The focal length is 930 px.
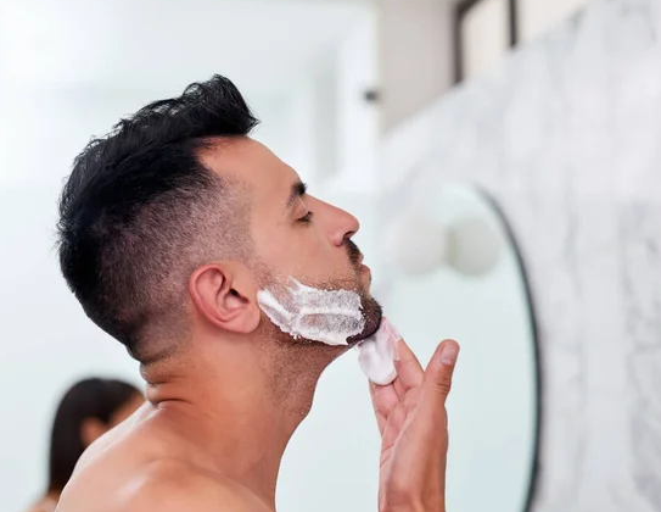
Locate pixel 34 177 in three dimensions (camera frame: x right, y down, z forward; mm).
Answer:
(-802, -213, 2523)

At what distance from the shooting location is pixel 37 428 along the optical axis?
2441 mm

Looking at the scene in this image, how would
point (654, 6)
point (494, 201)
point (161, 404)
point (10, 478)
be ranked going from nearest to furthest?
point (161, 404) → point (654, 6) → point (494, 201) → point (10, 478)

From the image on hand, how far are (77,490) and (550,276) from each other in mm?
904

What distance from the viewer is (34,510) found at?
5.83 ft

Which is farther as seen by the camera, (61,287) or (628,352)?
(61,287)

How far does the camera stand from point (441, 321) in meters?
2.01

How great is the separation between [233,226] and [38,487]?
1.69m

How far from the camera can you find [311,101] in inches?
111

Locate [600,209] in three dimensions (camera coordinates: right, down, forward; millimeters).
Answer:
(404, -70, 1397)

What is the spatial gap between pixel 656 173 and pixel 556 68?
0.36 m

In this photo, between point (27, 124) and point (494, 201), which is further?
point (27, 124)

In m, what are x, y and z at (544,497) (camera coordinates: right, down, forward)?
(0.36, 0.41, 1.57)

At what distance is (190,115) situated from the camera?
1034 millimetres

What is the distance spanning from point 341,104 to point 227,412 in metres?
1.93

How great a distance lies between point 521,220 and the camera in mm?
1666

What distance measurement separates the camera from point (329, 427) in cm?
244

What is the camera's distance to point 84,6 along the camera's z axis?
8.16 feet

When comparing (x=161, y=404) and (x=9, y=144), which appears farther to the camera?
(x=9, y=144)

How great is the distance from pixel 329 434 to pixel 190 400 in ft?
4.84

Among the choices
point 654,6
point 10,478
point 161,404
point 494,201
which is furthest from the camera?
point 10,478

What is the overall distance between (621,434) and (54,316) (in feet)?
5.30

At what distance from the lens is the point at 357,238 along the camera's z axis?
2.57 metres
